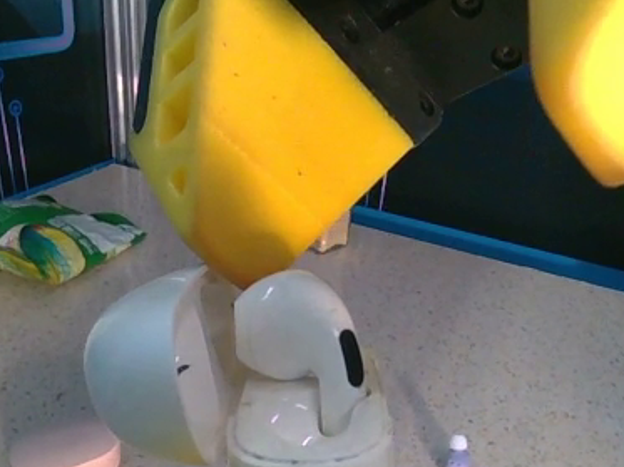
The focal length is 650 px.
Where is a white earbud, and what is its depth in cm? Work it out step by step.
Location: (295, 332)
Endpoints: (247, 290), (365, 395)
Size in the image = √((365 - 247)² + (395 - 290)²) = 158 px
Actual size ≈ 1.8 cm
Distance from the camera = focal length · actual size / size in the image = 650 · 1.8 / 158 = 7.4 cm
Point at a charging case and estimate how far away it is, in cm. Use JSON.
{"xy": [171, 390], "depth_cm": 6.9}
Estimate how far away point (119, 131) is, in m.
0.876
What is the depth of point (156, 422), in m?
0.072
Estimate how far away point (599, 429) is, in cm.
44.2
